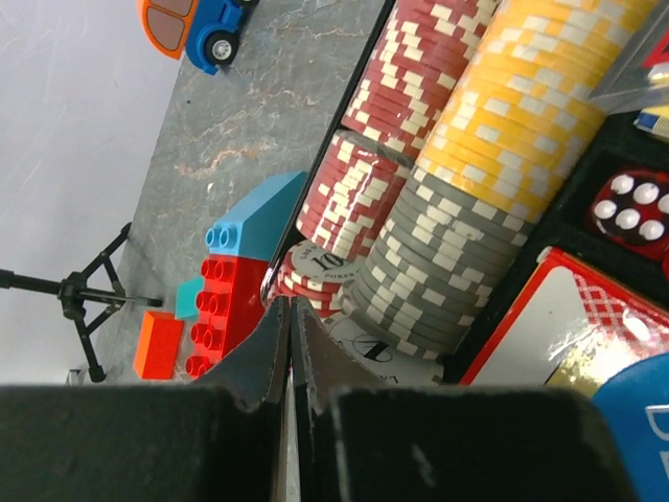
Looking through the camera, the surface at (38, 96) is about 48.3 centimetres away.
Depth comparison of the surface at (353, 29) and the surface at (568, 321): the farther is the surface at (353, 29).
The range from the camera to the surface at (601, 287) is 10.8 centimetres.
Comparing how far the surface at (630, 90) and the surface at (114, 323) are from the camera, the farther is the surface at (114, 323).
